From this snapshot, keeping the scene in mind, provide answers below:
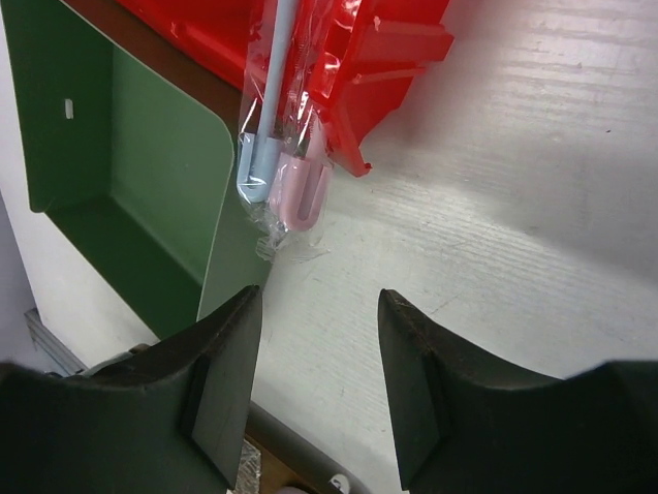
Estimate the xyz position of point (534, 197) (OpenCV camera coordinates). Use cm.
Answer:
(8.3, -2.0, 16.4)

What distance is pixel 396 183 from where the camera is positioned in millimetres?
199

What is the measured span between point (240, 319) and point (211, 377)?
2.9 cm

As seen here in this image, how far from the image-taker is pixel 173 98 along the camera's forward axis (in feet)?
0.91

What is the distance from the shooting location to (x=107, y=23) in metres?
0.21

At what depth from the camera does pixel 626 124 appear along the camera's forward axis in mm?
138

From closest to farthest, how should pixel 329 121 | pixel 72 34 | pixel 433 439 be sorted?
1. pixel 433 439
2. pixel 329 121
3. pixel 72 34

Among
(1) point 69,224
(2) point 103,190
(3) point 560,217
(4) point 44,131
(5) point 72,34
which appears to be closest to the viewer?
(3) point 560,217

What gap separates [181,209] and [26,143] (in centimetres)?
11.6

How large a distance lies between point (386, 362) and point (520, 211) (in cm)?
9.0

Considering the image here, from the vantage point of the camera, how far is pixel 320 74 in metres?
0.11

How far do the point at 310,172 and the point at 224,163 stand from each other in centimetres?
13.6

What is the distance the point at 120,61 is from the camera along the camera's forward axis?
29.8cm

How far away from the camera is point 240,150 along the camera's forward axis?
0.17m

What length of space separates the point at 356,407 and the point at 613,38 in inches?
9.42

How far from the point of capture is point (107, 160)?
13.86 inches

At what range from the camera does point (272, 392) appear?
332 millimetres

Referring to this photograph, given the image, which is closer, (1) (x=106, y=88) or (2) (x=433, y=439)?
(2) (x=433, y=439)

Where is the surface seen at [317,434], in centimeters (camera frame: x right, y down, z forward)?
(-0.9, 14.5, 31.4)

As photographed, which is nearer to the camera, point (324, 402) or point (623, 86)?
point (623, 86)

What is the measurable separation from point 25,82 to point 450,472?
33.2 cm

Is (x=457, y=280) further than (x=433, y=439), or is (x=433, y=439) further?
(x=457, y=280)

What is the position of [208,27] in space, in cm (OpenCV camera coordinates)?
(-5.6, -10.1, 18.5)
